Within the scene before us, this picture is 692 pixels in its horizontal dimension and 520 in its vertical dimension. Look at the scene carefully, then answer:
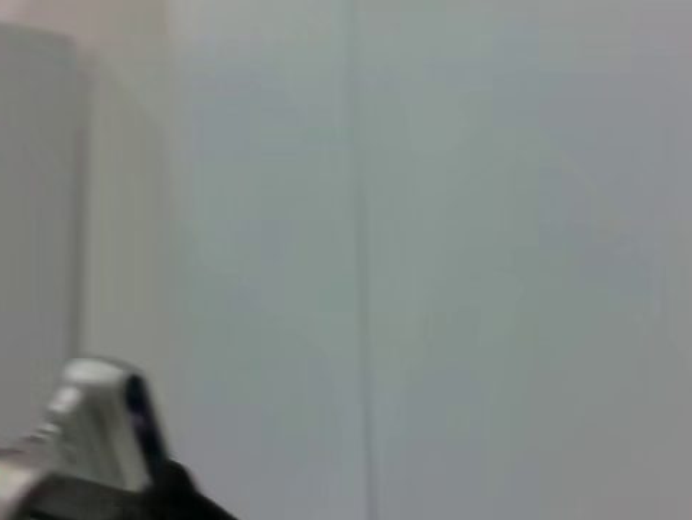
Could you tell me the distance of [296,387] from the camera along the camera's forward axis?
81.5cm

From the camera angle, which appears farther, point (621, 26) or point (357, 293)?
point (357, 293)

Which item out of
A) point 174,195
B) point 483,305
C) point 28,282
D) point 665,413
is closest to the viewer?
point 665,413

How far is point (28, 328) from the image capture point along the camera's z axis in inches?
50.64

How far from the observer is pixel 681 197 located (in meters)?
0.52

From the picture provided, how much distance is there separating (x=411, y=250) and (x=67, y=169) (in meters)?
0.81

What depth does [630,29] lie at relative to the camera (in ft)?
1.84

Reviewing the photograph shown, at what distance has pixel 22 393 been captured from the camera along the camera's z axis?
49.94 inches

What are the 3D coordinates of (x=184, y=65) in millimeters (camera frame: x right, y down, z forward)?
(-190, -229, 1049)

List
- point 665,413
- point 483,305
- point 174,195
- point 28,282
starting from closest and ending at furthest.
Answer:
point 665,413 < point 483,305 < point 174,195 < point 28,282

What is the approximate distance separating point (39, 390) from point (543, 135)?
930mm

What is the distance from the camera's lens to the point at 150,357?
107.5cm

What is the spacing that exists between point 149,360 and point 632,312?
69.0cm

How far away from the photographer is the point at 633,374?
0.53 m

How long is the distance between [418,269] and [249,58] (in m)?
0.36

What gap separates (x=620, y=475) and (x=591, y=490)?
0.078 feet

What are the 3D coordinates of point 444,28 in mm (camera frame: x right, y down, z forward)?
(78, -183, 698)

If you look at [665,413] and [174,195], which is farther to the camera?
[174,195]

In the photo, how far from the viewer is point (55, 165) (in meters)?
1.34

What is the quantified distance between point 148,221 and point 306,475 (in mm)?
464

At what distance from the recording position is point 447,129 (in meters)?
0.68

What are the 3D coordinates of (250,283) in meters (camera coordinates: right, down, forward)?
(-0.097, 0.024, 0.892)
